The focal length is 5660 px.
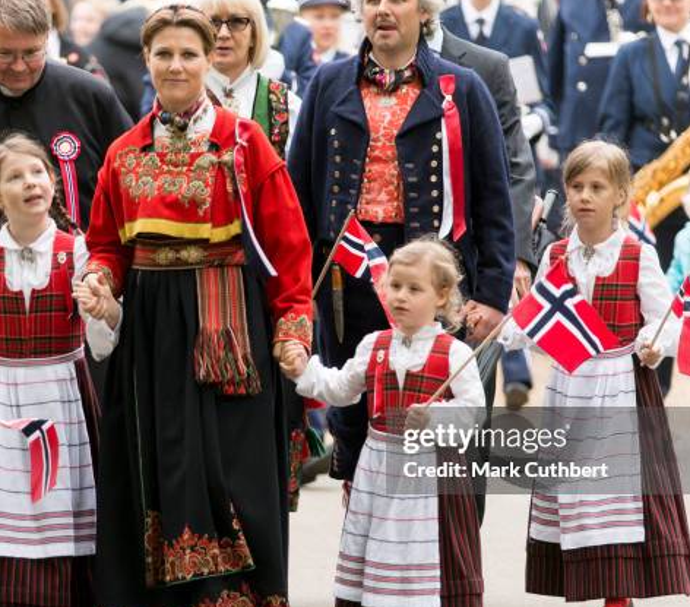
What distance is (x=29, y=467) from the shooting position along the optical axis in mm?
16352

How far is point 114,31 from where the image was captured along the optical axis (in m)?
33.5

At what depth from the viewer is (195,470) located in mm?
15926

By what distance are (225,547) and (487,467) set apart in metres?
2.51

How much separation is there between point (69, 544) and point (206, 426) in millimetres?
634

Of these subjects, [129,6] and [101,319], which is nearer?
[101,319]

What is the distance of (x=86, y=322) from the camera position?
16.2m

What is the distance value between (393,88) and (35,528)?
210 cm

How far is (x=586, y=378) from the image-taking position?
57.5 feet

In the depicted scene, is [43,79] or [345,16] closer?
[43,79]

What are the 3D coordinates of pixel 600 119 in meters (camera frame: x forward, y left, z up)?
(30.09, -1.35, 0.98)

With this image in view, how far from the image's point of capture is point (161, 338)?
16090 millimetres

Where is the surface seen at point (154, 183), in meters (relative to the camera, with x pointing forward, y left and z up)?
(16.01, 0.54, 0.34)

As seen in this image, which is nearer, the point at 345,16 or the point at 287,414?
the point at 287,414

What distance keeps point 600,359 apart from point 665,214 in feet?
39.3

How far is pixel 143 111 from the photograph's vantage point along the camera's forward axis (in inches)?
991

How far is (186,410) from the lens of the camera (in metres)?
16.0

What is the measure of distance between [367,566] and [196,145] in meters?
1.29

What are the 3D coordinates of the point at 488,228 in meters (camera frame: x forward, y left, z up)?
(17.60, -0.45, 0.23)

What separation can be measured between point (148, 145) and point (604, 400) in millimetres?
2023

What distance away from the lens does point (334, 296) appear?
17563 millimetres
